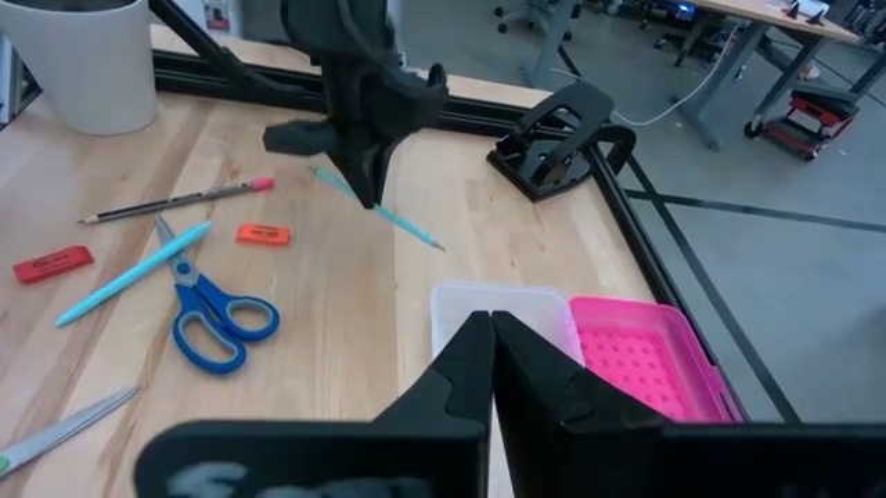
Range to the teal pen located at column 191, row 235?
0.419 meters

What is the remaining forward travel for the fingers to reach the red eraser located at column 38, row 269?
0.240 meters

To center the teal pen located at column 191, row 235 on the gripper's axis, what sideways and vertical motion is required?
left 0.250 meters, down 0.078 meters

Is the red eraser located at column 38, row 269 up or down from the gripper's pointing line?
down

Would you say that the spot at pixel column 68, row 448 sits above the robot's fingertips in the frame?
no

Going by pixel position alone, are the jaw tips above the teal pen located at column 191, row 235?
no

